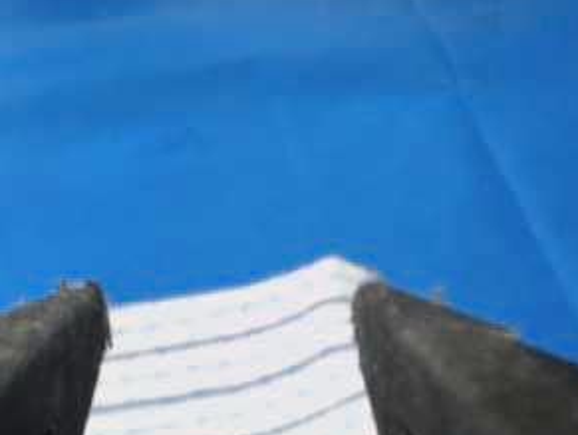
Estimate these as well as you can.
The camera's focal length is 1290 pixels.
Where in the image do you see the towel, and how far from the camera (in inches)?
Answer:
(233, 420), 19.6 in
